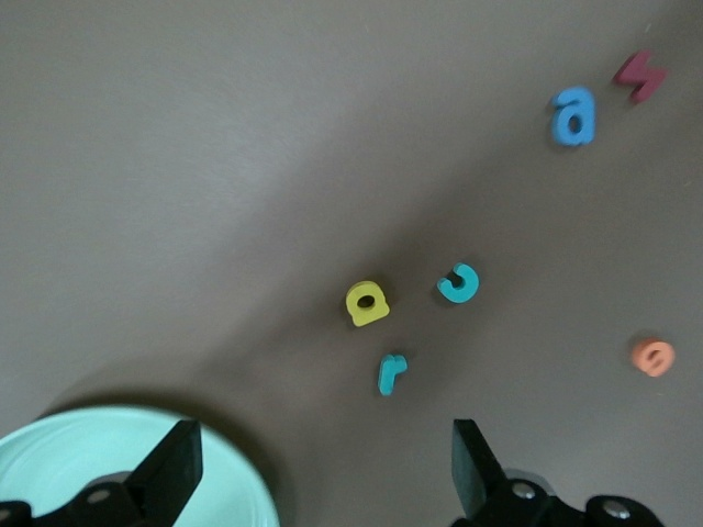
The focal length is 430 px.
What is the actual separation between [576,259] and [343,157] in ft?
0.56

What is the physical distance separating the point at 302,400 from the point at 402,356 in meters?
0.07

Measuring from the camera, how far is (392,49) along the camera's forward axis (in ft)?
0.80

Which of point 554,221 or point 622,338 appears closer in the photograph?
point 554,221

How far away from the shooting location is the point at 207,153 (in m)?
0.24

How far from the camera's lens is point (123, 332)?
0.850 feet

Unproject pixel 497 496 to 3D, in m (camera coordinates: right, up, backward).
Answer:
(0.035, -0.056, -0.103)

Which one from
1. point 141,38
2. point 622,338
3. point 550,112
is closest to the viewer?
point 141,38

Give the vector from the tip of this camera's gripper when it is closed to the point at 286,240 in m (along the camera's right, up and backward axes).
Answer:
(-0.032, 0.079, -0.096)

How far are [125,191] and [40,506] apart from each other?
0.21 m

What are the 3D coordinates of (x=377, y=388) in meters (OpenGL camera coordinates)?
(0.015, -0.081, -0.286)

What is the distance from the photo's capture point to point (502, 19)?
24.9 cm

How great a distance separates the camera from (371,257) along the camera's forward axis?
26.8cm

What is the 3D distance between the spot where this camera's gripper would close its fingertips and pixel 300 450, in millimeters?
141

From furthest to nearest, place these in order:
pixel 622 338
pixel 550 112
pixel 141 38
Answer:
pixel 622 338
pixel 550 112
pixel 141 38

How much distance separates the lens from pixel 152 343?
262 millimetres

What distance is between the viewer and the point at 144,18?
227mm

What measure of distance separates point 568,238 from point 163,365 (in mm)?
274

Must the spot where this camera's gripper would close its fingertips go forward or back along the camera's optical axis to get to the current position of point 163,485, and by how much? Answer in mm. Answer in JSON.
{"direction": "back", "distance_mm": 44}

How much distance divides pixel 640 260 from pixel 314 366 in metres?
0.23

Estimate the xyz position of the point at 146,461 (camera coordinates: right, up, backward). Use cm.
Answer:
(-5.9, -5.5, -12.1)

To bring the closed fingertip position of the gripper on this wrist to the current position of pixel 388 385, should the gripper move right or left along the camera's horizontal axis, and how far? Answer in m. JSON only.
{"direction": "right", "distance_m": 0.032}

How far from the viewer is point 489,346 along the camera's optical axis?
0.29 m

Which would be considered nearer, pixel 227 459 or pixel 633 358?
pixel 227 459

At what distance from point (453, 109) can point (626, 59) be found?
0.12 metres

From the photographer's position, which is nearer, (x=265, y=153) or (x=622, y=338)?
(x=265, y=153)

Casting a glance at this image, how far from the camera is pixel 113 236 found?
0.812 ft
